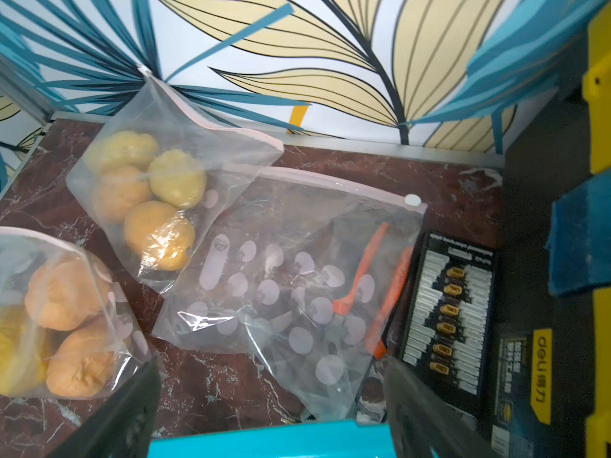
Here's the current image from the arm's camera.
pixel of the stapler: No stapler in this image
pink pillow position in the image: Not found
back bag visible: True
